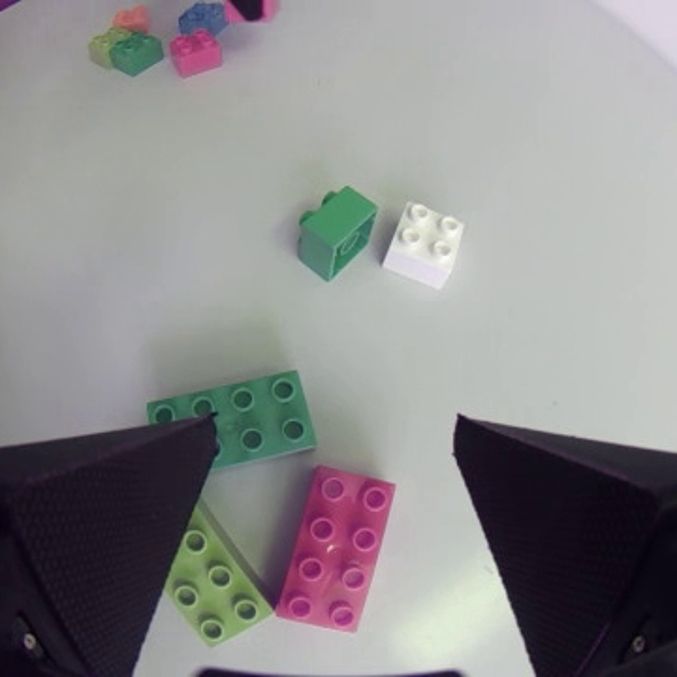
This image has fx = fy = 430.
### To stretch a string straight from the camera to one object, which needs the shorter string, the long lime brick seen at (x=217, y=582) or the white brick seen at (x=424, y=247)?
the long lime brick

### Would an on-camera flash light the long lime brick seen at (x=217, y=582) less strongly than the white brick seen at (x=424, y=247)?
no

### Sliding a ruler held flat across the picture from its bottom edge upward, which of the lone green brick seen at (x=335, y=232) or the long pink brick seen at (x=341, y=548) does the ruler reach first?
the long pink brick

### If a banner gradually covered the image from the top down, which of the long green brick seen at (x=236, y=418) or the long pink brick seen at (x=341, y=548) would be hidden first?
the long green brick

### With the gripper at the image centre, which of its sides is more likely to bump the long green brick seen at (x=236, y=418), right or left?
left

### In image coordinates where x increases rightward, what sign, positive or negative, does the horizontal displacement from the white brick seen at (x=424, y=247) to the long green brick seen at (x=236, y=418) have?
negative

